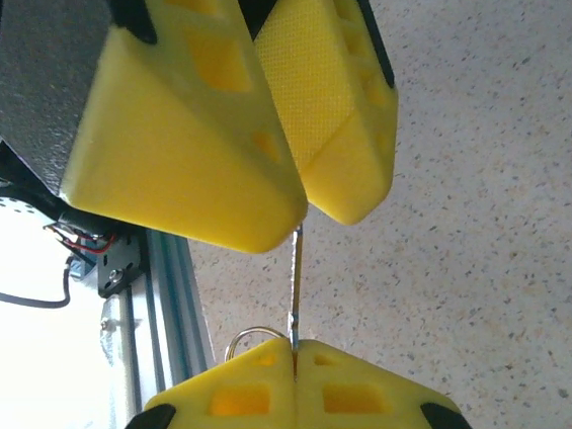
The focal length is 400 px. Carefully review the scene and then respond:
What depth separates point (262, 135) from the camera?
0.06m

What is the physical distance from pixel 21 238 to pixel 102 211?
0.70m

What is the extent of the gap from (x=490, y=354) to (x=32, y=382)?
47.2 centimetres

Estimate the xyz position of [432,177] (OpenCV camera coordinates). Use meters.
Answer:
(0.095, -0.024, 0.256)

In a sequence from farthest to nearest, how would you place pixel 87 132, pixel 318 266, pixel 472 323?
1. pixel 318 266
2. pixel 472 323
3. pixel 87 132

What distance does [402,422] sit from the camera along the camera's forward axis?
5.8 centimetres

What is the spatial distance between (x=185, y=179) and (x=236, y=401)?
0.04 meters

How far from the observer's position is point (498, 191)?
0.746 ft

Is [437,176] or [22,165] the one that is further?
[22,165]

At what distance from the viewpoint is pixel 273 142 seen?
0.07 metres

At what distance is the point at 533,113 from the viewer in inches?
9.18

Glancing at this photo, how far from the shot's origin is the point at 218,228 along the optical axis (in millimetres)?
68

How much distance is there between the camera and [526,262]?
0.20m

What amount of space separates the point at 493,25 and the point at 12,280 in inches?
26.82

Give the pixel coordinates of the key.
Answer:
[294, 280]

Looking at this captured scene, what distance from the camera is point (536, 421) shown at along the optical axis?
177 millimetres

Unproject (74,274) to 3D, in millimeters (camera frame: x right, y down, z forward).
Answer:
(-256, 73, 481)

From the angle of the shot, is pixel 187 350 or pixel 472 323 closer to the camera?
pixel 472 323
